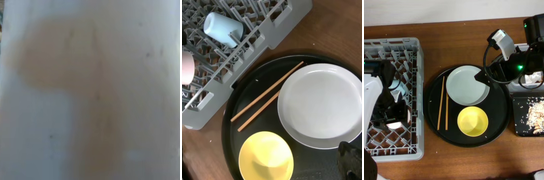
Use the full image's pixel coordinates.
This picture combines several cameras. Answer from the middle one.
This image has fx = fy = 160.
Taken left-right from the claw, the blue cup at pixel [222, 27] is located 9.3 centimetres left.
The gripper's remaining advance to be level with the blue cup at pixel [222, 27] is 36.5 centimetres.
